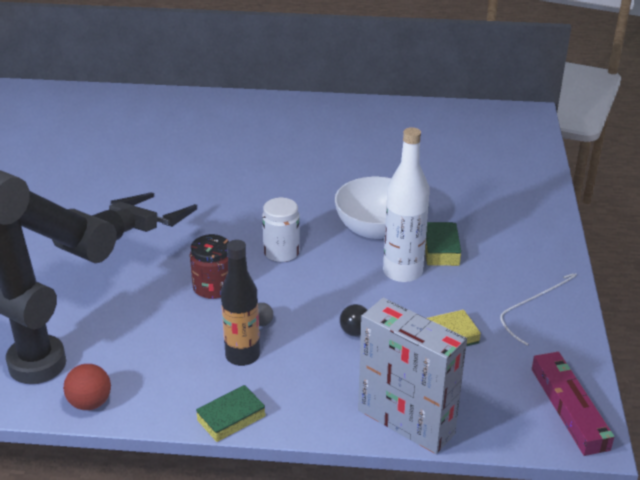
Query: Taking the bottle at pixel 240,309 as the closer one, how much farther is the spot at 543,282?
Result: around 0.26 metres
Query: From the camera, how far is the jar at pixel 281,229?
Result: around 1.82 metres
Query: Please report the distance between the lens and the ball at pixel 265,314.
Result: around 1.69 metres
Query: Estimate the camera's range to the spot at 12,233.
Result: around 1.44 metres
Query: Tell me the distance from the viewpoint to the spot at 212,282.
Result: around 1.75 metres
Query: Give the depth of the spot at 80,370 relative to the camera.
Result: around 1.52 metres
